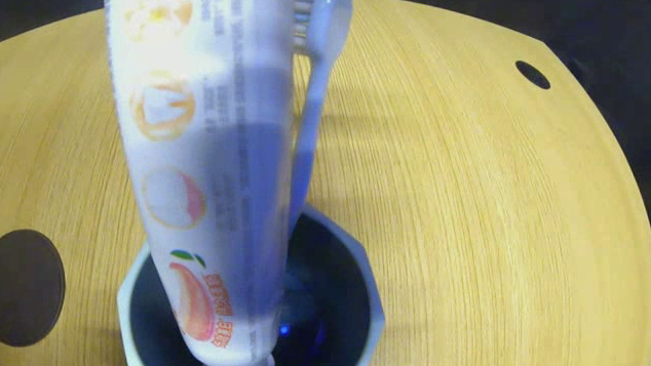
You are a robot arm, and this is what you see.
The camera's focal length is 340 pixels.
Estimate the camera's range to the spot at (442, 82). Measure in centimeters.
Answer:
The depth is 27.7 cm.
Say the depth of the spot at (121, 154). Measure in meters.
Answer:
I'd estimate 0.189 m.
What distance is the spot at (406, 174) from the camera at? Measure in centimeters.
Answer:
21.6 cm or so.
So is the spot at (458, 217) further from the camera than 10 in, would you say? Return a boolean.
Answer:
False
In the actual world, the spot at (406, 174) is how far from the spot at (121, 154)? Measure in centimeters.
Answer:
Close to 19.1 cm.
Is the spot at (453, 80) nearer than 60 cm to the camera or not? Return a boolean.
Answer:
True
